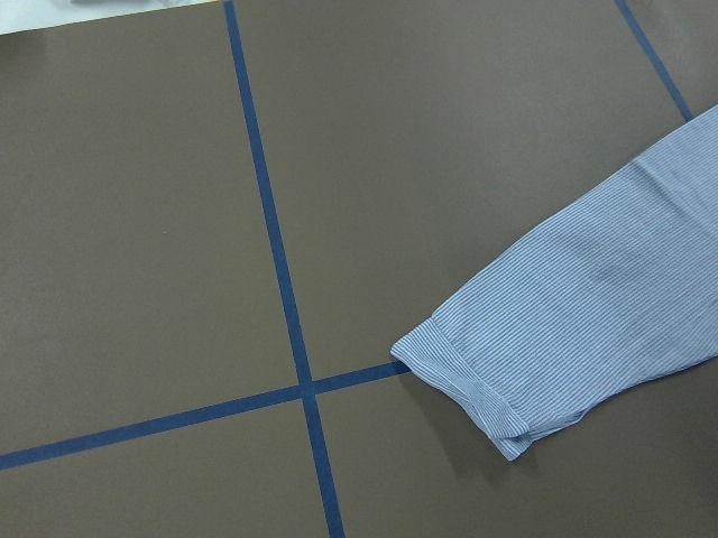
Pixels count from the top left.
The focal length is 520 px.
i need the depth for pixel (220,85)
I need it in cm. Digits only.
49
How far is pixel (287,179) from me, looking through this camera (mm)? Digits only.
451
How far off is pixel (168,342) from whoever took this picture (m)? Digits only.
0.39
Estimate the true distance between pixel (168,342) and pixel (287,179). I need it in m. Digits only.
0.17
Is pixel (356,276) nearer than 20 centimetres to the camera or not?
no
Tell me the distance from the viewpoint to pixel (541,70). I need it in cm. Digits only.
51
